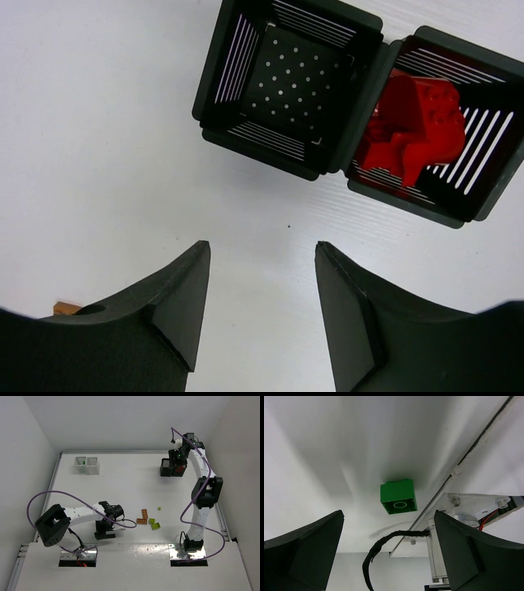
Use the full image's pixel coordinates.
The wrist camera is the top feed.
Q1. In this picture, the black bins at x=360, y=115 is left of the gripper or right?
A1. For the black bins at x=360, y=115, it's right.

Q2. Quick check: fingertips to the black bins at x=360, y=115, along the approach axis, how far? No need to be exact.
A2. 6 centimetres in the pointing direction.

